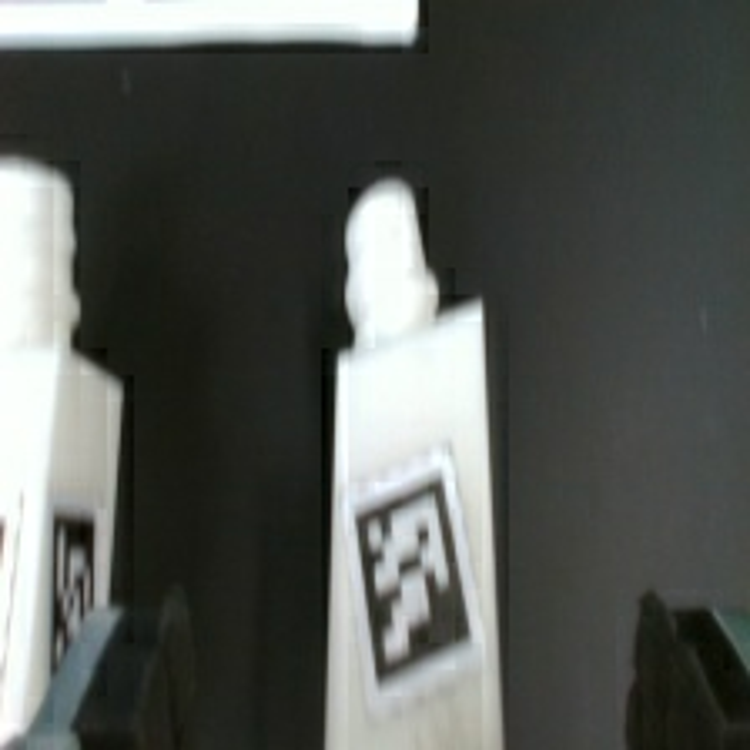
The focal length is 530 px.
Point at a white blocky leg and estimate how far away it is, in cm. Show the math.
Location: (413, 627)
Edges: (336, 465), (487, 465)
Span in pixels = 487 - 336 = 151 px
Actual span: about 3.3 cm
Distance = focal length * actual span / span in pixels = 530 * 3.3 / 151 = 11.6 cm
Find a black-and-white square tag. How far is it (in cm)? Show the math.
Location: (416, 604)
Edges: (354, 588), (470, 569)
Span in pixels = sqrt((470 - 354)^2 + (588 - 569)^2) = 118 px
Actual span: about 2.4 cm
Distance = focal length * actual span / span in pixels = 530 * 2.4 / 118 = 10.8 cm
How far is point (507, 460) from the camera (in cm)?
15.4
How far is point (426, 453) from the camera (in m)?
0.116
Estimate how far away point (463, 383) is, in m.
0.120
